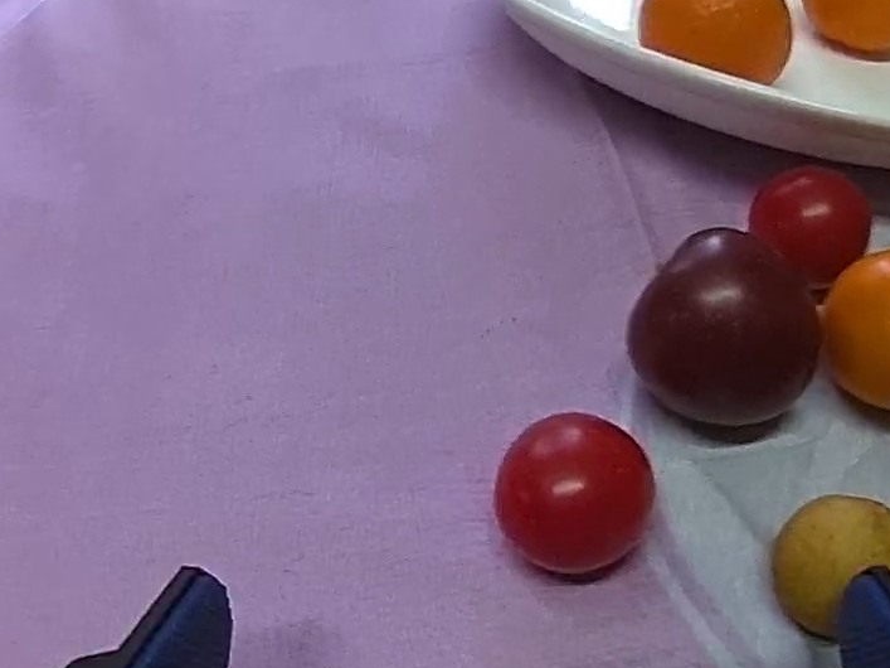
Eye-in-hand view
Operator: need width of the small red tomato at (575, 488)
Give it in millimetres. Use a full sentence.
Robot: The width across the small red tomato at (575, 488) works out to 27 millimeters.
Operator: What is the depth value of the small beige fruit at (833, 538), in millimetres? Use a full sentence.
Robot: Seen from the camera, the small beige fruit at (833, 538) lies at a depth of 119 millimeters.
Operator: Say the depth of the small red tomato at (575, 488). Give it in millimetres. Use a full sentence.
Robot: The small red tomato at (575, 488) appears at a camera distance of 127 millimeters.
